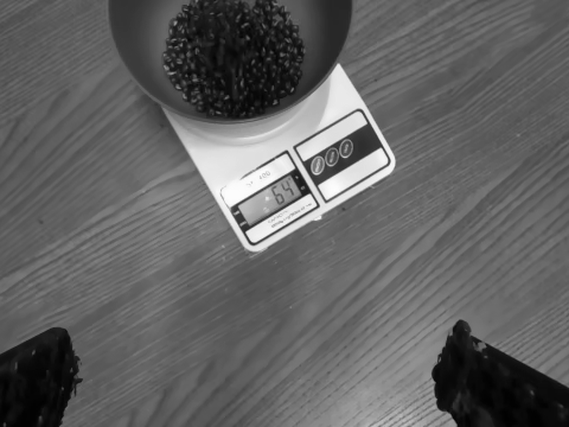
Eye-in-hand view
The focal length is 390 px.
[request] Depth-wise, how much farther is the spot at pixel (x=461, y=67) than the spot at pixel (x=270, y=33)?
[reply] ~5.4cm
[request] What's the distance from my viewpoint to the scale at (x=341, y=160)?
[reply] ~33.6cm
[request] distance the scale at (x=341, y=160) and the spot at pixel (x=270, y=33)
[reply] ~11.9cm
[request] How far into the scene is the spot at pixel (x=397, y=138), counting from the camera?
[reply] ~35.8cm
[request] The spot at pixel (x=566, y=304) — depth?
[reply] ~35.3cm
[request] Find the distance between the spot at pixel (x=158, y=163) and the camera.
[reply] ~34.6cm
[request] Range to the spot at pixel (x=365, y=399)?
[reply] ~33.9cm
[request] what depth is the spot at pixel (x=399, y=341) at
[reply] ~34.4cm
